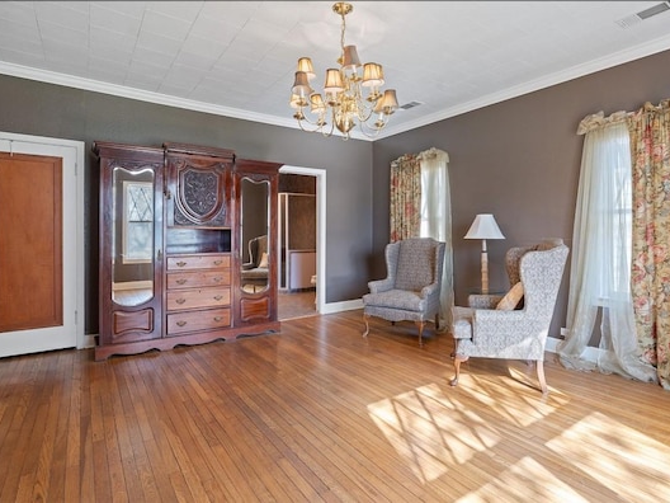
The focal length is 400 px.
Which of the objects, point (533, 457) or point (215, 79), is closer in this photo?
point (533, 457)

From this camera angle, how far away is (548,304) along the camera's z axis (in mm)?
3040

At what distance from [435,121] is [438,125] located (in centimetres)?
7

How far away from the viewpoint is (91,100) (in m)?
4.43

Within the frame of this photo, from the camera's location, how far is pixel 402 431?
2485mm

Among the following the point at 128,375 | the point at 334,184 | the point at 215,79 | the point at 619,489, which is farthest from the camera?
the point at 334,184

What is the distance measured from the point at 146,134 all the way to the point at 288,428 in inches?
149

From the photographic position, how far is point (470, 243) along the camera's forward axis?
493 centimetres

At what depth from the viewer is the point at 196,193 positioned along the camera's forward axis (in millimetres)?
4501

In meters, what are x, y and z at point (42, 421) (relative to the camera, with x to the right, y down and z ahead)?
(-1.92, 1.12, 2.74)

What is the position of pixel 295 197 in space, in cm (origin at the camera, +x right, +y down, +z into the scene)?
(-74, -101, 755)

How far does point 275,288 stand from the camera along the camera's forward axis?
16.5 feet

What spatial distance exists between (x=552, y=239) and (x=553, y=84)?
5.43 feet

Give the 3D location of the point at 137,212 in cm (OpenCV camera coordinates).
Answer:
(-202, -40, 422)

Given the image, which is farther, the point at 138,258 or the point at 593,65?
the point at 138,258

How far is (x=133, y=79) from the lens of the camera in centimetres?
427

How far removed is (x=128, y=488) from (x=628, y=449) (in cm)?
270

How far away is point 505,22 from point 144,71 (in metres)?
3.36

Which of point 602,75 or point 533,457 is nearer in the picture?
point 533,457

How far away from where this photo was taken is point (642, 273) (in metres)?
3.23

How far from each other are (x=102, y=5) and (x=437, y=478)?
146 inches

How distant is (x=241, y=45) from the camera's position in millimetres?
3422

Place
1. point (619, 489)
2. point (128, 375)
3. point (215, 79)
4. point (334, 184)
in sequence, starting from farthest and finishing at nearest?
point (334, 184) > point (215, 79) > point (128, 375) > point (619, 489)
